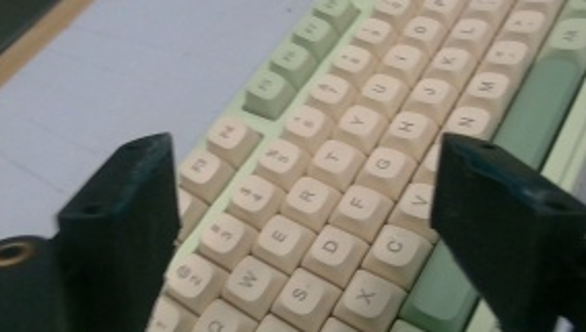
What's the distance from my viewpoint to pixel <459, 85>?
About 0.182 metres.

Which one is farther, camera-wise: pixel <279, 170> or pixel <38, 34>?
Pixel <38, 34>.

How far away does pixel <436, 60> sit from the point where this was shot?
About 0.189 metres.

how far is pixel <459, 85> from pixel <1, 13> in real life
About 1.675 metres.

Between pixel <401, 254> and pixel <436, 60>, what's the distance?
About 0.089 metres.

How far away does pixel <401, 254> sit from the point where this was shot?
About 0.142 metres.

